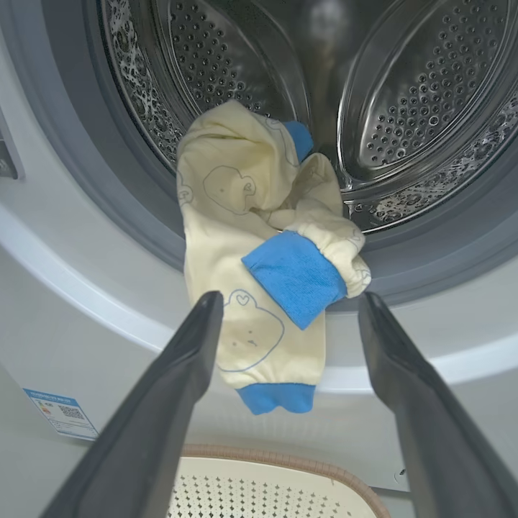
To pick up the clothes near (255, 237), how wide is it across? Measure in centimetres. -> 11.9 cm
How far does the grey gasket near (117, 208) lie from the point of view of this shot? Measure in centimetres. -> 22.3 cm
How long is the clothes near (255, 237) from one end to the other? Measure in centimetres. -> 24.5 cm
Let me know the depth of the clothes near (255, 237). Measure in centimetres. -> 24.1 cm
